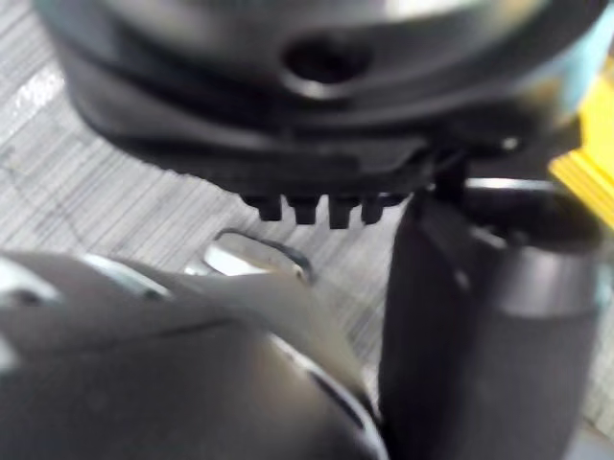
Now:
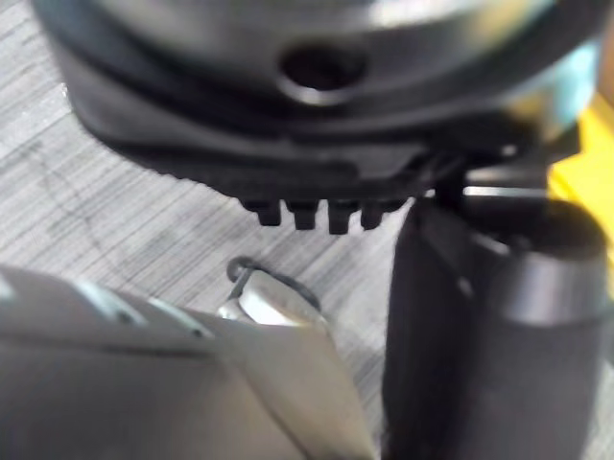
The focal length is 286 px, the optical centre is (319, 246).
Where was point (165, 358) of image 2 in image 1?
moved
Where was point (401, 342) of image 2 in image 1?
on the gripper
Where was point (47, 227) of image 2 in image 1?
[33, 227]
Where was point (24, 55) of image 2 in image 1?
out of view
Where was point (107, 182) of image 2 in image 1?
[83, 176]
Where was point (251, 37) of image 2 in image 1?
moved
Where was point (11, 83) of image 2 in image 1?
out of view
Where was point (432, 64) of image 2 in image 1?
moved
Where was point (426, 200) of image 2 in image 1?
on the gripper
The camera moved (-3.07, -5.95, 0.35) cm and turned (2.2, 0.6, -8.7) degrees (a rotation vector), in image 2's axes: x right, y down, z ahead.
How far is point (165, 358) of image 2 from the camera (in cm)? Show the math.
In image 1: it moved, so can't triangulate
Depth ≈ 6.5 cm
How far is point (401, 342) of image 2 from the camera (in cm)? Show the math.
In image 1: it moves with the camera, so can't triangulate
Depth ≈ 5.8 cm
